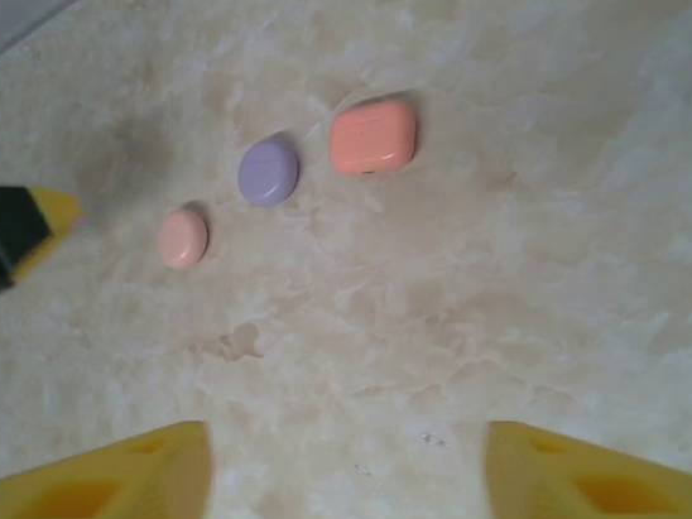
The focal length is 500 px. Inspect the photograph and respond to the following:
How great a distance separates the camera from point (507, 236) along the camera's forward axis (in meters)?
0.277

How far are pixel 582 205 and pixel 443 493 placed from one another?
173 millimetres

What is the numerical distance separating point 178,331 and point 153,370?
4.3cm

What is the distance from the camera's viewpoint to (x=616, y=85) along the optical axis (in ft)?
0.847

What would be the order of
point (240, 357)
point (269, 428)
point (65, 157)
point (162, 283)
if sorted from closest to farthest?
point (269, 428) < point (240, 357) < point (162, 283) < point (65, 157)

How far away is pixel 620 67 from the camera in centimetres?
25.9

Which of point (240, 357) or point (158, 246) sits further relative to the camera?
point (158, 246)

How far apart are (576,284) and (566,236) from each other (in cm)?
2.6

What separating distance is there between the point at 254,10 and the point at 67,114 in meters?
0.289

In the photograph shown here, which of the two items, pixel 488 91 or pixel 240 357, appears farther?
pixel 240 357

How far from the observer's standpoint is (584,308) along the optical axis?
9.87 inches

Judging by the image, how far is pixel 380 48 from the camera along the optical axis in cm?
34.4

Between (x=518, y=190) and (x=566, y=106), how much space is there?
52 millimetres

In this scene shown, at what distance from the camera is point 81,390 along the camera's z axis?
470 mm

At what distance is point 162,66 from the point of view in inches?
18.96

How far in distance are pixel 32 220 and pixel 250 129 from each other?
171mm

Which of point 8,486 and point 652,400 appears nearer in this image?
point 8,486

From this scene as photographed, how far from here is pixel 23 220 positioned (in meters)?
0.334

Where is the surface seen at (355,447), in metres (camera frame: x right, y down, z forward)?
(0.006, 0.116, 0.306)

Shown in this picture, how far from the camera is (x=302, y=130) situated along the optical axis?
0.371 metres

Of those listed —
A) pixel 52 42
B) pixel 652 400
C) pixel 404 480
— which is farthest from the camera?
pixel 52 42

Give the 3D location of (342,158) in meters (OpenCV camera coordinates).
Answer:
(-0.002, -0.066, 0.323)

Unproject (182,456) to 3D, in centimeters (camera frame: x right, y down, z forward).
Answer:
(-2.6, 3.2, 8.0)
